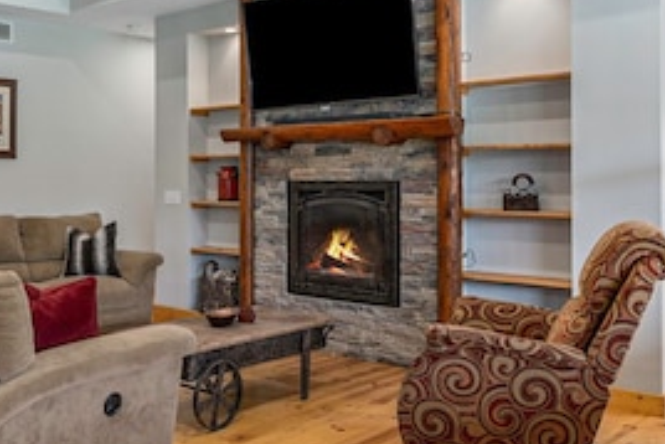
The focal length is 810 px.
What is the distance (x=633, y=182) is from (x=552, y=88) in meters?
0.86

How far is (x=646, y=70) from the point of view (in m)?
4.52

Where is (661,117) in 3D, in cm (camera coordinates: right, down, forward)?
(170, -56, 450)

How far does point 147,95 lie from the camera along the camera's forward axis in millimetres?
8188

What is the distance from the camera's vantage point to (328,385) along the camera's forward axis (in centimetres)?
499

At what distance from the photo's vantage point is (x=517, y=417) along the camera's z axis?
3280mm

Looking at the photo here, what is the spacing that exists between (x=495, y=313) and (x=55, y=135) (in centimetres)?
488

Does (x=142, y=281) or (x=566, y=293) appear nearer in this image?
(x=566, y=293)

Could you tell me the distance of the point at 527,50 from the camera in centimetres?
518

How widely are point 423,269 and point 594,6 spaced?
6.22 feet

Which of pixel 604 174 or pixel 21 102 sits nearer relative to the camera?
pixel 604 174

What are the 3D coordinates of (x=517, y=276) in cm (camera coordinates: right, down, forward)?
(109, 32, 511)

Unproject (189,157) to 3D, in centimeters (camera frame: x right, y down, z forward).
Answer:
(-124, -56, 679)

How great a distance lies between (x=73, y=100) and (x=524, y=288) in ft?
15.1

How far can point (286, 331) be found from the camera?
4.31 metres

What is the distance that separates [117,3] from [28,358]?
455 cm

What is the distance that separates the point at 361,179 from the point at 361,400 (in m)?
1.64

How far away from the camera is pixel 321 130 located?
5.64 meters

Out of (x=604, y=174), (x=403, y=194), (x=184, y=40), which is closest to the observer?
(x=604, y=174)

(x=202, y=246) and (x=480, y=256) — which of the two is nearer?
(x=480, y=256)

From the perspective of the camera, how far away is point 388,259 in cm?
556

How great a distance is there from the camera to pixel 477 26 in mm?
5300

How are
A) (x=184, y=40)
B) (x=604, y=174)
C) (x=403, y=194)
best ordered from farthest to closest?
(x=184, y=40)
(x=403, y=194)
(x=604, y=174)
